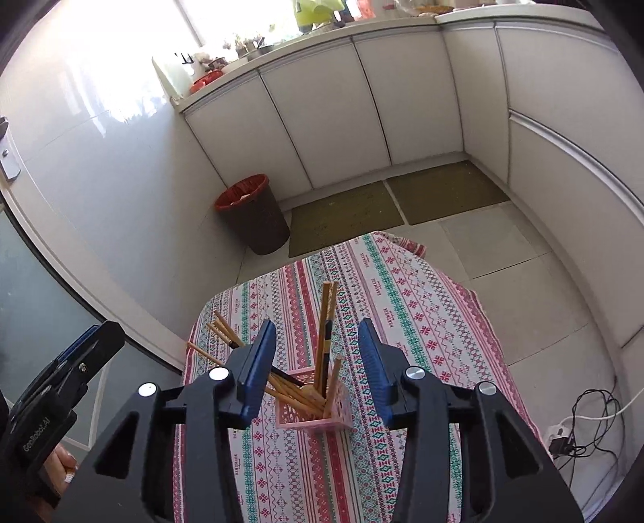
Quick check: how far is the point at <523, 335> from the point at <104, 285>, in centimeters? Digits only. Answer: 100.4
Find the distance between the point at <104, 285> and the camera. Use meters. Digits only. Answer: 0.360
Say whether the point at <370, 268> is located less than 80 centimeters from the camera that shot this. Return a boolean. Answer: True
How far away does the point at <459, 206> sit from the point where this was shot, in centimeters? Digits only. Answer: 88.3
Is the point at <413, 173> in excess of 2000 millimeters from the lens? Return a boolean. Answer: False
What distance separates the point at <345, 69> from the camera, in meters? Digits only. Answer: 0.769
